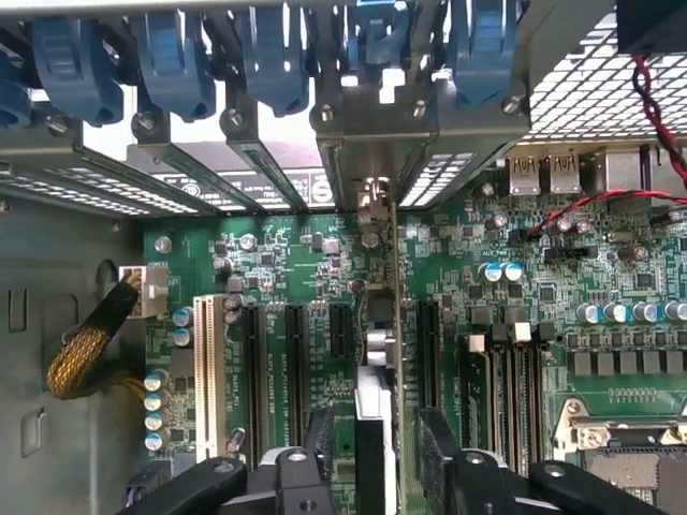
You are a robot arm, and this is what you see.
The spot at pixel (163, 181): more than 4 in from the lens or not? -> yes
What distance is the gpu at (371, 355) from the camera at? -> 5.7 in
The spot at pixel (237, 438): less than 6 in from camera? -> no
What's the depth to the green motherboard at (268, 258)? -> 8.1 in
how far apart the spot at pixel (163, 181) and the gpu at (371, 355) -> 3.5 in
